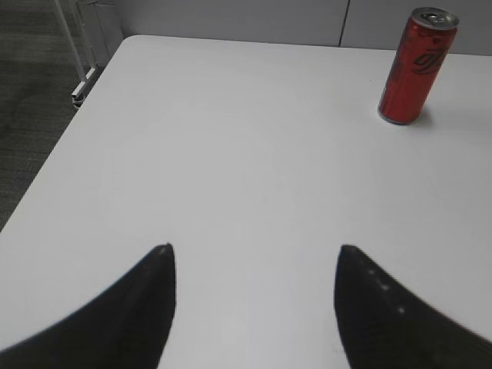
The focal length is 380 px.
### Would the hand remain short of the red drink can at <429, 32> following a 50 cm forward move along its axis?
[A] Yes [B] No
B

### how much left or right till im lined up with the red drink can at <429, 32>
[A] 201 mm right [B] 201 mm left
A

